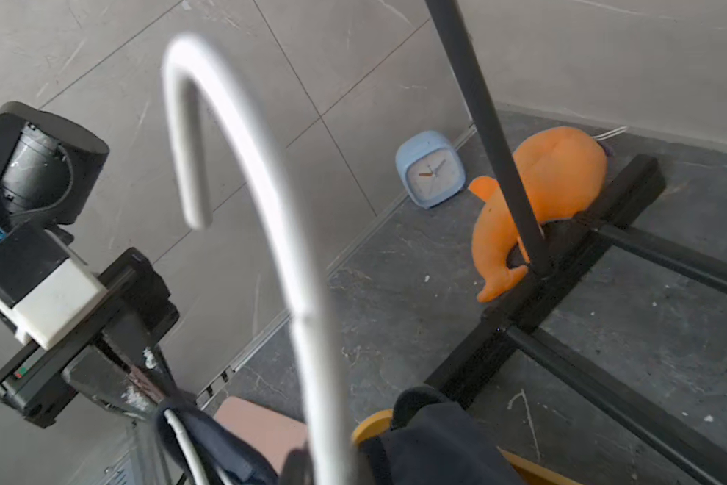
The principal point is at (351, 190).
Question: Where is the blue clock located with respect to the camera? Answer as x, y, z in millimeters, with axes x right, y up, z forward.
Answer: [137, 42, 738]

